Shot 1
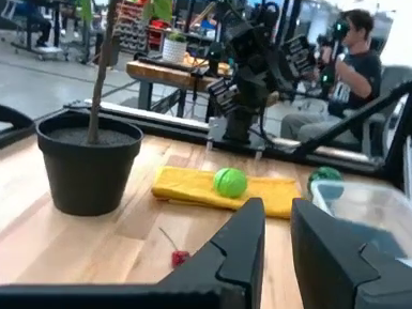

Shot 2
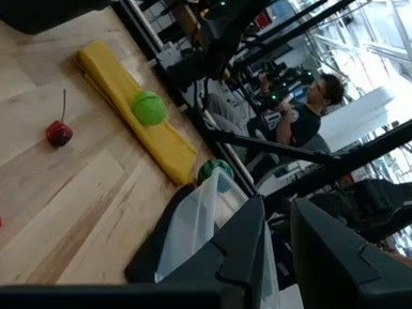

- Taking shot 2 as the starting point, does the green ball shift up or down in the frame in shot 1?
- down
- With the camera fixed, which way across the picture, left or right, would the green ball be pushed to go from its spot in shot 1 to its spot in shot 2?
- left
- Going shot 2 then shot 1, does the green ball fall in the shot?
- yes
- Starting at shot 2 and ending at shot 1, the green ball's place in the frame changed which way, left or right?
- right
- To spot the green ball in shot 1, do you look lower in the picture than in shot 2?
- yes
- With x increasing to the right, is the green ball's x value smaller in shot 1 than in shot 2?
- no
